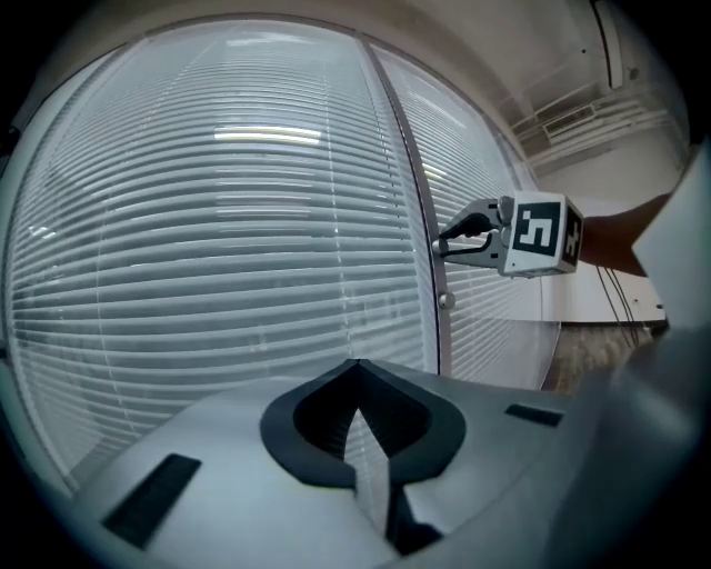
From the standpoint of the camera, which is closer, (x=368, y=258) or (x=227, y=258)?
(x=227, y=258)

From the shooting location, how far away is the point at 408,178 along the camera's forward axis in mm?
294

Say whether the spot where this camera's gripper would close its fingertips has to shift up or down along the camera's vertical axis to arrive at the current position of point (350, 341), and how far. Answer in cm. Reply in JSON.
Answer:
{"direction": "down", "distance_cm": 3.2}

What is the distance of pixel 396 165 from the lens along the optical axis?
290mm

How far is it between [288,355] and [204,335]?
0.344ft

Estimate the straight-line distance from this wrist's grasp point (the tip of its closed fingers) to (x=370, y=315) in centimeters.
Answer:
14.1

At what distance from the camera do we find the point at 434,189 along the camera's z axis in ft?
1.103

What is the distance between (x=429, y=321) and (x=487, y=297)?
0.927 feet

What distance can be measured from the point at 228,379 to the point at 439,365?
33.8cm

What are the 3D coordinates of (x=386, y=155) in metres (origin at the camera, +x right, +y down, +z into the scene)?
(0.057, -0.253, 0.283)

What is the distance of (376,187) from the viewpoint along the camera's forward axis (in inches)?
10.58

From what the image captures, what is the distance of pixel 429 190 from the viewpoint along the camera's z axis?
29.8 centimetres

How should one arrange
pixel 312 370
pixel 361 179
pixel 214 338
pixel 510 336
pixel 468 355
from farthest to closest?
pixel 510 336
pixel 468 355
pixel 361 179
pixel 312 370
pixel 214 338

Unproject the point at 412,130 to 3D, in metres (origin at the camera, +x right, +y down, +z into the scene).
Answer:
(0.143, -0.392, 0.332)

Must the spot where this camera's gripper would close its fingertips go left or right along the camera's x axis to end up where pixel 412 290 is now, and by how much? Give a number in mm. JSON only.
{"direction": "right", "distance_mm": 90}

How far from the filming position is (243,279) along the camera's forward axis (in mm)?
179

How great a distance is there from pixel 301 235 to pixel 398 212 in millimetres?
176

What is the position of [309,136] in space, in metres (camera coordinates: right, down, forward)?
(-0.080, -0.246, 0.222)

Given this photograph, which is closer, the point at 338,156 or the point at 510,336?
the point at 338,156

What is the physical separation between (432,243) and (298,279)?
23.6 cm

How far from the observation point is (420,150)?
332 mm

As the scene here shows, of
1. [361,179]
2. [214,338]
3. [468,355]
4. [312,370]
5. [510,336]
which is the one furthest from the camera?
[510,336]

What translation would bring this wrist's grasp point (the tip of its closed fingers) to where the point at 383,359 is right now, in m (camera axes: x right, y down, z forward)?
(0.034, 0.068, 0.139)

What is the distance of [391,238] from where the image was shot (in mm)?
275

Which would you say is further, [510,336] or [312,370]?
[510,336]

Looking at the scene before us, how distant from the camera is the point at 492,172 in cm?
54.9

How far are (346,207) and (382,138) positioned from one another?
20.2cm
